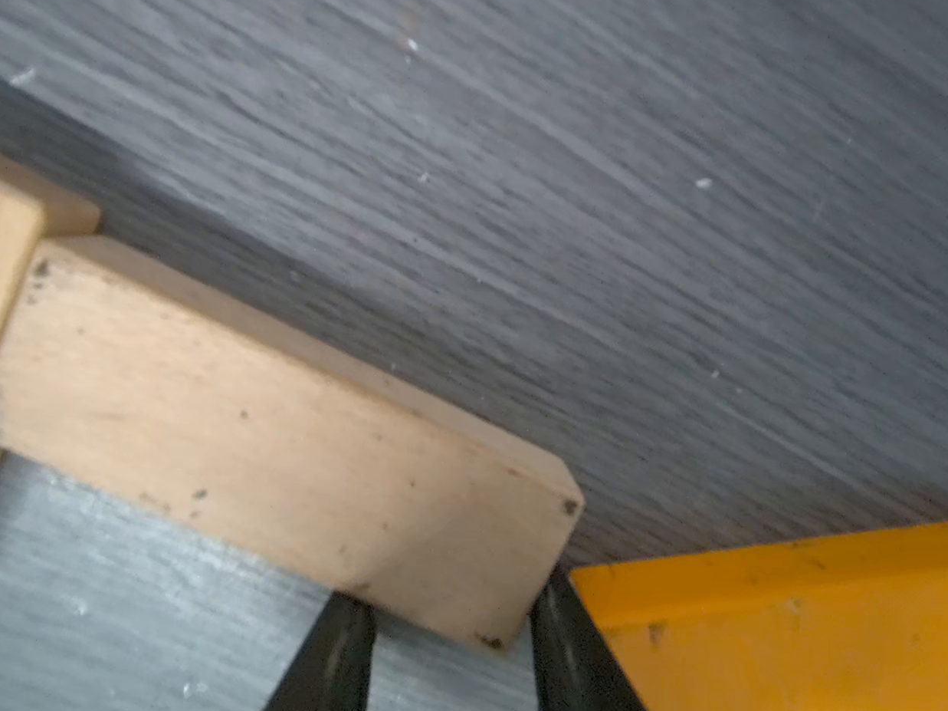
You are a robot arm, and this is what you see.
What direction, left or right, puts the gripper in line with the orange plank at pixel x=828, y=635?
Going by the photo, right.
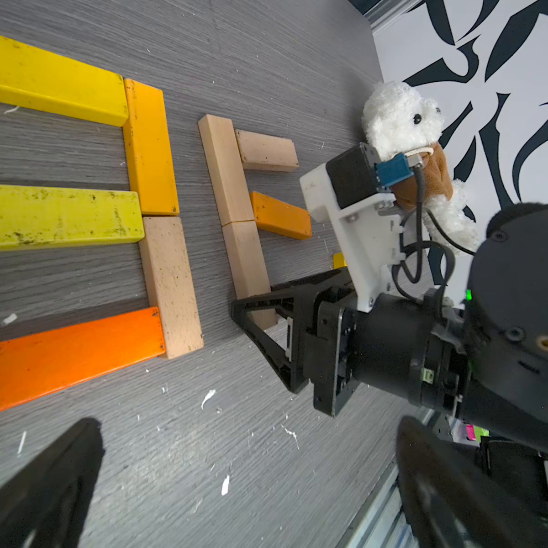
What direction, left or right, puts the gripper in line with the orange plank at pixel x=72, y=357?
Going by the photo, left.
